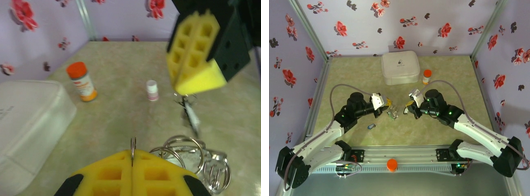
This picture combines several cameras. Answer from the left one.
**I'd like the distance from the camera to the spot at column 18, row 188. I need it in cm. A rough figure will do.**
around 31 cm

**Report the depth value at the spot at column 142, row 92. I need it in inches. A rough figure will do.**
around 18 in

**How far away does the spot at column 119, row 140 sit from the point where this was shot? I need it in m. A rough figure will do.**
around 0.36 m

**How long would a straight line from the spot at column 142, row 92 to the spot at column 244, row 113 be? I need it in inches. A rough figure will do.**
around 10 in

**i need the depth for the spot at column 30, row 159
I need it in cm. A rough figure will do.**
around 32 cm

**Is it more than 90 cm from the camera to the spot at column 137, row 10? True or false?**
false

